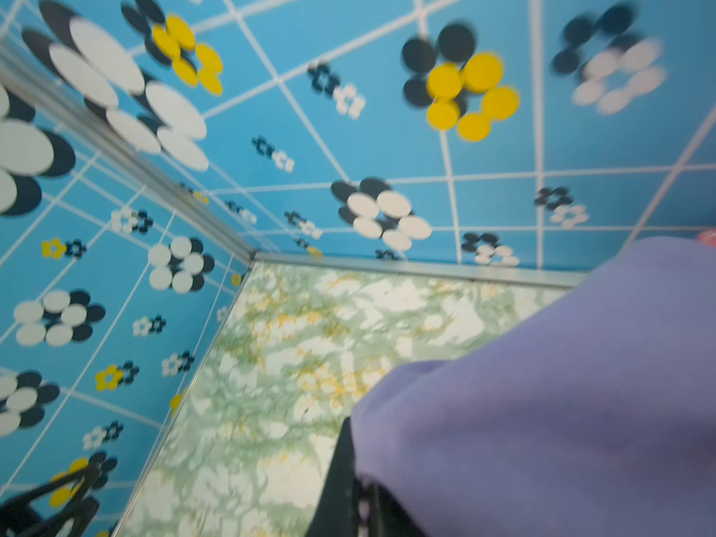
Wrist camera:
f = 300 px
Operator: Find the distance between the surface at (184,40) and the camera. A rough figure will do. Tell me briefly.
Robot: That's 335 millimeters.
Operator: Identify whichever of the surface at (611,224) and the surface at (35,71) lies farther from the camera. Tell me briefly.
Robot: The surface at (35,71), it's more distant.
Operator: camera distance: the surface at (274,326) less than the surface at (306,436)? (Y/N)
Robot: N.
Operator: Estimate the distance from the camera to the surface at (472,208). A rough figure will do. Tell me briefly.
Robot: The surface at (472,208) sits about 408 millimeters away.
Operator: If I'm looking through this camera, how far away is the surface at (415,199)? A rough figure will do. Tell me briefly.
Robot: Maybe 433 millimeters.
